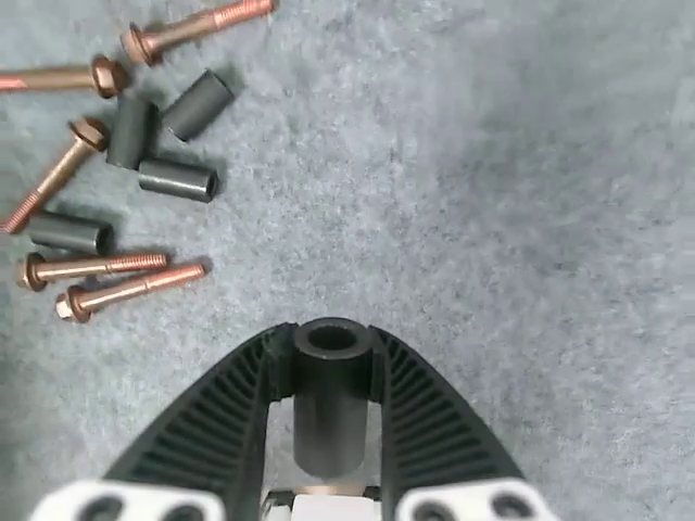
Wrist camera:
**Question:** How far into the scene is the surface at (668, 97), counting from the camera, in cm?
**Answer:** 25 centimetres

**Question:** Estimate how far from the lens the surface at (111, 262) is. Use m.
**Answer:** 0.25 metres

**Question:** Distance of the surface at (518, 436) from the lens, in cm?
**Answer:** 27 centimetres

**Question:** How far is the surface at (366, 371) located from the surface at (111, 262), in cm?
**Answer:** 18 centimetres

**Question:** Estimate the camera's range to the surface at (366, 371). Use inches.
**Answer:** 5 inches

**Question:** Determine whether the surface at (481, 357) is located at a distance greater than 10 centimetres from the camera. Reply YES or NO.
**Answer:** YES

